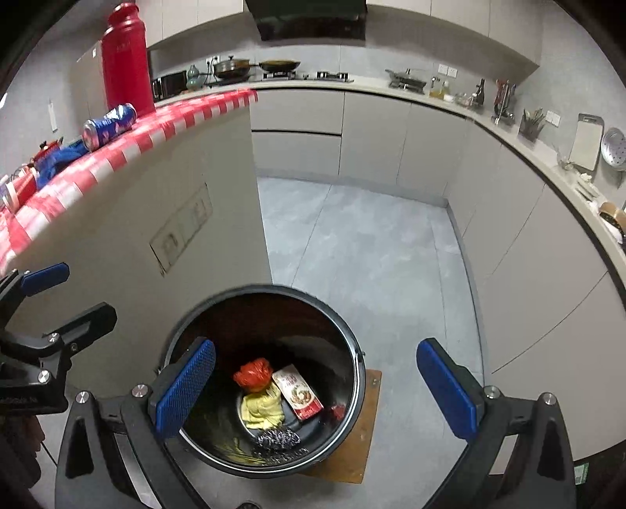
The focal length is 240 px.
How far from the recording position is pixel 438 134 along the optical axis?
125.6 cm

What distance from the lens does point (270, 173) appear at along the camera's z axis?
6.025ft

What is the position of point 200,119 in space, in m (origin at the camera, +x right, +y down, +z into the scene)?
(-0.214, -0.283, 0.350)

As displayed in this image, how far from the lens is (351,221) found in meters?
1.493

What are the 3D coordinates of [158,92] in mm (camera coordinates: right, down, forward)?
(-1472, -1673, 1432)

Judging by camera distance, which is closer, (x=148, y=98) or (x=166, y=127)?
(x=166, y=127)

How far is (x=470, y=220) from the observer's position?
1.186 m

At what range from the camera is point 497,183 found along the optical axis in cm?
87.6

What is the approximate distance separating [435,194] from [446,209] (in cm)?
15.7

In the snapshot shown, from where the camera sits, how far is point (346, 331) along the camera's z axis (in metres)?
0.276

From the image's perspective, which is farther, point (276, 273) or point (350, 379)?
point (276, 273)

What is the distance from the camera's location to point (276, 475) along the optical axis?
0.556 feet

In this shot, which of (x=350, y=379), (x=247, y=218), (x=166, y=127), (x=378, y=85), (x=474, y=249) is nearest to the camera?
(x=350, y=379)

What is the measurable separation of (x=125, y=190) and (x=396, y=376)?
101.5 cm

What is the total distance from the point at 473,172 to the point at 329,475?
1.565m

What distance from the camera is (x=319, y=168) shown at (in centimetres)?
171.4

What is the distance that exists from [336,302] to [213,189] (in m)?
0.775

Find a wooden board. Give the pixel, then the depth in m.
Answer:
(352, 443), 0.368 m
